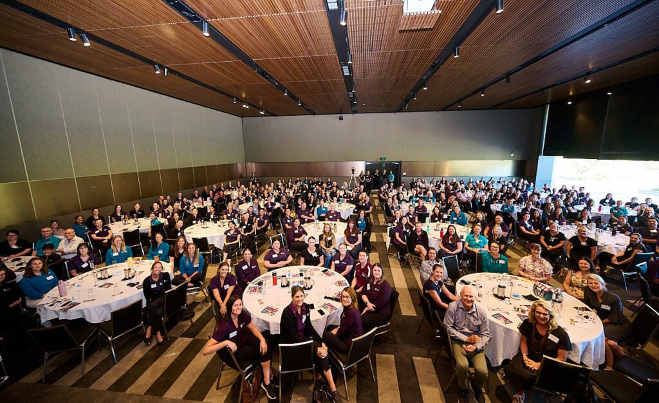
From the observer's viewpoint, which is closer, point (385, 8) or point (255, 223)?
point (385, 8)

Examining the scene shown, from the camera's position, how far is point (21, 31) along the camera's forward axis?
6086 mm

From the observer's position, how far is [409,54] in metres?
7.64

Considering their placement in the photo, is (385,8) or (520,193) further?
(520,193)

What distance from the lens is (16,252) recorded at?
6.91 metres

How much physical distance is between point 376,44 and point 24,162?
1080 centimetres

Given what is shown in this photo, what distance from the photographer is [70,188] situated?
923cm

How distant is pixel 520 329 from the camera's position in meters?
3.55

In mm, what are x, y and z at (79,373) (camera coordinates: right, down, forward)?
(-3907, 2680, 4160)

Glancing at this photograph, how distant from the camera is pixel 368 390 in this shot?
3793mm

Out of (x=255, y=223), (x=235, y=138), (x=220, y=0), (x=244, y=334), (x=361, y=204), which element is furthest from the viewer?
(x=235, y=138)

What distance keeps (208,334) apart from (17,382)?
2.63m

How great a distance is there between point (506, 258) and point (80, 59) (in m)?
12.6

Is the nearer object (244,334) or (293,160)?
(244,334)

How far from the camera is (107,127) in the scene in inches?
413

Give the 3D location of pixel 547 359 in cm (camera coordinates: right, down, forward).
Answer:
(247, 178, 300)

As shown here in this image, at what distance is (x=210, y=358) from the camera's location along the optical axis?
177 inches

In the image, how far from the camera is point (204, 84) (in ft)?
35.7

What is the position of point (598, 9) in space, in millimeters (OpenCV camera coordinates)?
(5326, -3808, 5277)

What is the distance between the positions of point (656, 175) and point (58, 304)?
2317cm

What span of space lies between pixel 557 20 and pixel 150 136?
15000mm

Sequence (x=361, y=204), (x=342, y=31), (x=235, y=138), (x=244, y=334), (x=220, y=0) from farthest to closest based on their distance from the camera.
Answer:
(x=235, y=138)
(x=361, y=204)
(x=342, y=31)
(x=220, y=0)
(x=244, y=334)

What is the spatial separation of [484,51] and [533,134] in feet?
48.3
